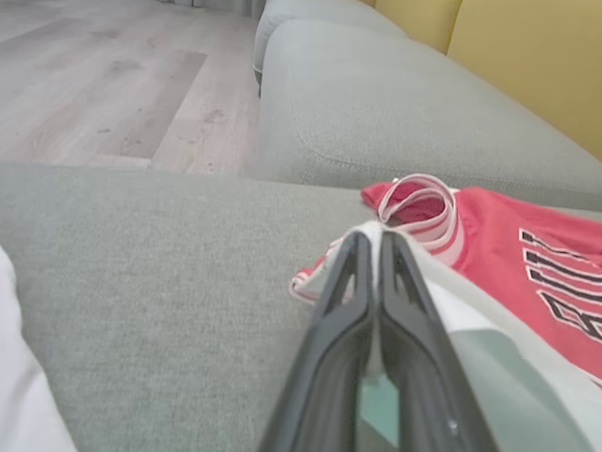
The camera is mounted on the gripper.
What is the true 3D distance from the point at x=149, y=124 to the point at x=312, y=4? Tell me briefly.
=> About 860 millimetres, straight-line.
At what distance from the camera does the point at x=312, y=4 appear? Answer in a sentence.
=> The point at x=312, y=4 sits about 1776 millimetres away.
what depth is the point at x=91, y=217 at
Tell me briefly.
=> Looks like 300 millimetres.
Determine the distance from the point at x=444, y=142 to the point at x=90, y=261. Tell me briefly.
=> Roughly 483 millimetres.
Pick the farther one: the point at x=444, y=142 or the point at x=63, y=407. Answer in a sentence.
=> The point at x=444, y=142 is the more distant one.
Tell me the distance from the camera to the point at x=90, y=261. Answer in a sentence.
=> It's 259 millimetres away.
